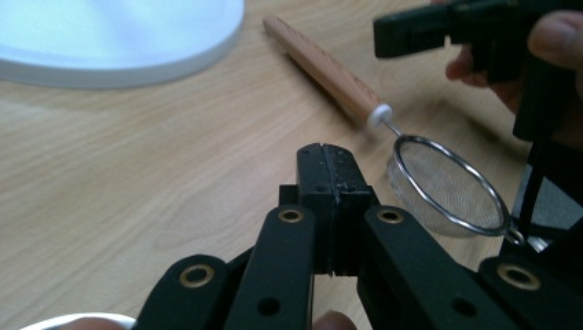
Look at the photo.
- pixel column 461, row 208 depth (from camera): 18.5 cm
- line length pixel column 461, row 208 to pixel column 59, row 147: 21.8 cm
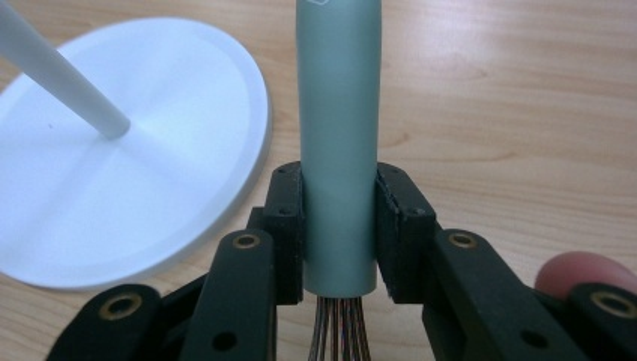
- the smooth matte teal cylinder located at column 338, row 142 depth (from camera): 8.0 cm
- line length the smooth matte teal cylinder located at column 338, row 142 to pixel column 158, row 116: 18.6 cm
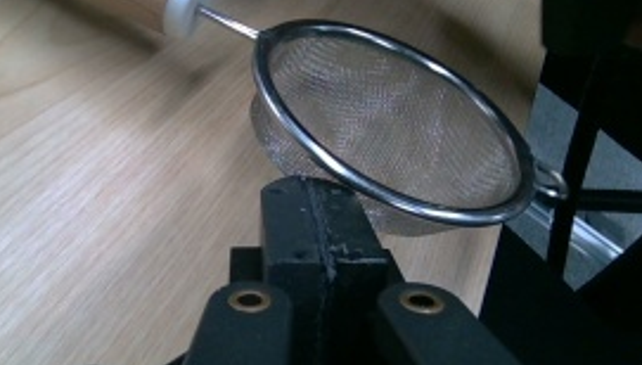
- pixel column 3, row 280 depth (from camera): 9.0 cm
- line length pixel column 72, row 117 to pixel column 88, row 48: 2.3 cm
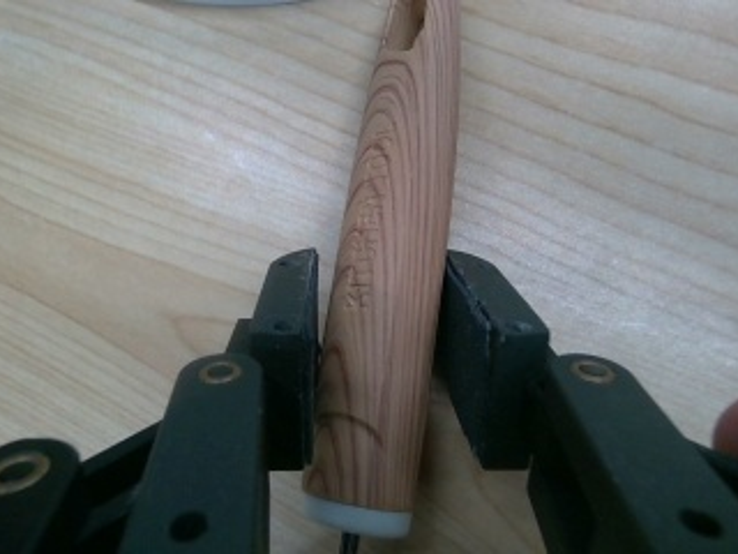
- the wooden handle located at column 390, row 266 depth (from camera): 8.5 cm
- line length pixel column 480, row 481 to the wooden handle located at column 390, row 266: 5.3 cm
